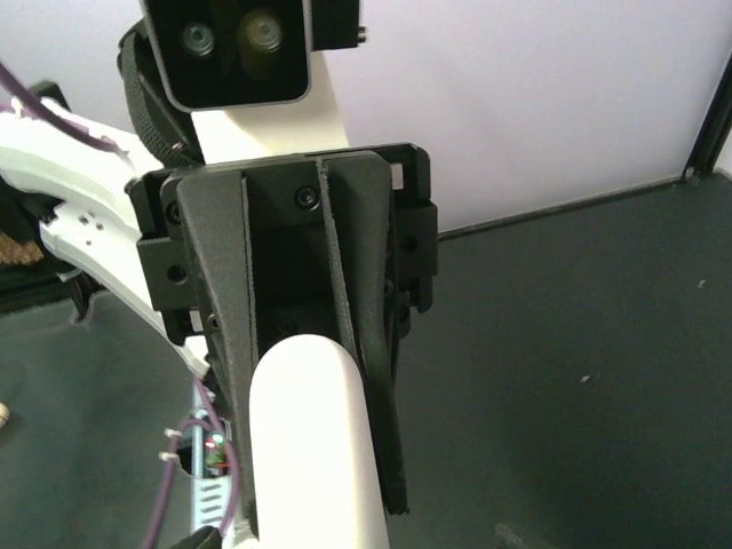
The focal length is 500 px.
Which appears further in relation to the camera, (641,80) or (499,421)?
(641,80)

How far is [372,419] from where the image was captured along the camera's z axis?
0.369 feet

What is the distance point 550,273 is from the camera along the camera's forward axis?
2.234 feet

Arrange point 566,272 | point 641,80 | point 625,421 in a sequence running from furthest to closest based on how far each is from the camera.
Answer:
point 641,80, point 566,272, point 625,421

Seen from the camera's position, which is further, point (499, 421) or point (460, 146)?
point (460, 146)

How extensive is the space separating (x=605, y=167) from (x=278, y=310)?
2.674 feet

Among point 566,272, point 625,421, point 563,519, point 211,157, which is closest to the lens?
point 211,157

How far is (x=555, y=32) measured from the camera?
0.65m

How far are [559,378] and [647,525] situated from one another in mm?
162

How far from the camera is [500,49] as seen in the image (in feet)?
2.12

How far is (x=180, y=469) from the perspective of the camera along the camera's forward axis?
0.52 meters

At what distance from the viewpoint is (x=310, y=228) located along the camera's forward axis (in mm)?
156

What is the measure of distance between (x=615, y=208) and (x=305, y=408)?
0.79 metres

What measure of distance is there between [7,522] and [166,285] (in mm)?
511

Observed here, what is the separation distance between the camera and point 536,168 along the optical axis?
0.80m

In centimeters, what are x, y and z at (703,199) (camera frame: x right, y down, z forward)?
(50.9, -11.3, 76.2)

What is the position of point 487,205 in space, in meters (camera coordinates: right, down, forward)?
(0.200, -0.114, 0.827)

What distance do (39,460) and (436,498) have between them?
439mm

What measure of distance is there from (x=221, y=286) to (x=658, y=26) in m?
0.78

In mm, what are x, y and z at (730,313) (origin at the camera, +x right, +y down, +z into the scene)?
(434, 47, 603)

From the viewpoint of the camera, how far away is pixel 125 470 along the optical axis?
1.705 ft

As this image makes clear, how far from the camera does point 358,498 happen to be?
0.09 metres

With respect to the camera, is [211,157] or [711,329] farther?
[711,329]
